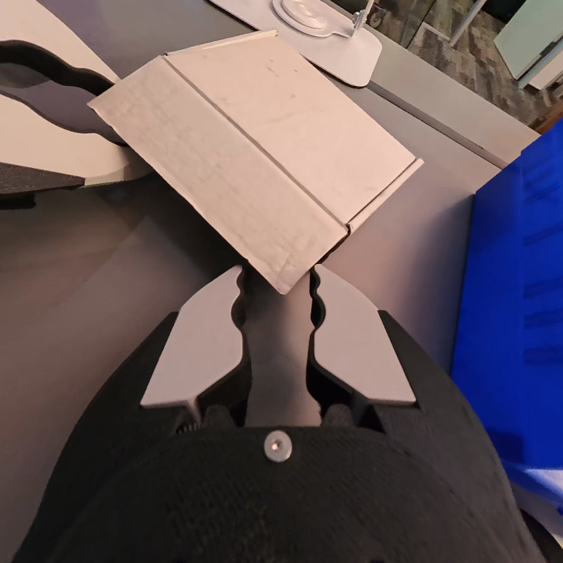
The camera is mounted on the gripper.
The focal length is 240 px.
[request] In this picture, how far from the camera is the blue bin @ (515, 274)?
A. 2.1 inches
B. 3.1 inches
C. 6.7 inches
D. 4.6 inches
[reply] C. 6.7 inches
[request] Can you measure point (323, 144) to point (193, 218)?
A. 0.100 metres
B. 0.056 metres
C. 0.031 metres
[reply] A. 0.100 metres
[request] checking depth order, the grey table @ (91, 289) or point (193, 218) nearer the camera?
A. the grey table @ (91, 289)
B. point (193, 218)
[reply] A. the grey table @ (91, 289)
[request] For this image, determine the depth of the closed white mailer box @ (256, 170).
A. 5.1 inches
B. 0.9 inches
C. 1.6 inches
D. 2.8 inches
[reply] A. 5.1 inches
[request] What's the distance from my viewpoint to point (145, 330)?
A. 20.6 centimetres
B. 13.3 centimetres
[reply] B. 13.3 centimetres
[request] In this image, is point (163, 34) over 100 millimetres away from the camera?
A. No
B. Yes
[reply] B. Yes
